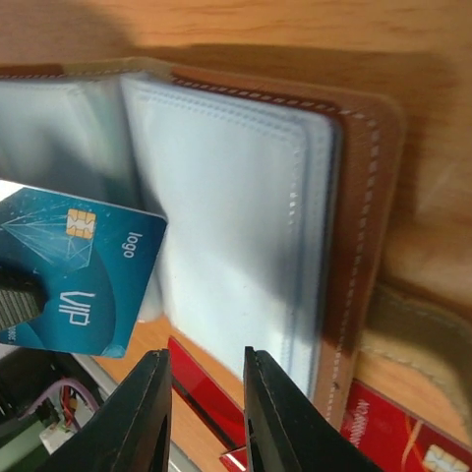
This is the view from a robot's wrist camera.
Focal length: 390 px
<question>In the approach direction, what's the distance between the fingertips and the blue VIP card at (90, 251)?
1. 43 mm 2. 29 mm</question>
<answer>1. 43 mm</answer>
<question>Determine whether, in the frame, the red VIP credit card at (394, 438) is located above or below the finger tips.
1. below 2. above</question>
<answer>1. below</answer>
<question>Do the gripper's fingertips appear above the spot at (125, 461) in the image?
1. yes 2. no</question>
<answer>1. yes</answer>
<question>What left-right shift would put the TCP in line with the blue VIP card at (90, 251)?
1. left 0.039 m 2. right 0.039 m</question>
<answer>1. left 0.039 m</answer>
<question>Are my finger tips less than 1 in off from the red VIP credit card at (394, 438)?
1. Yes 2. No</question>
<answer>2. No</answer>
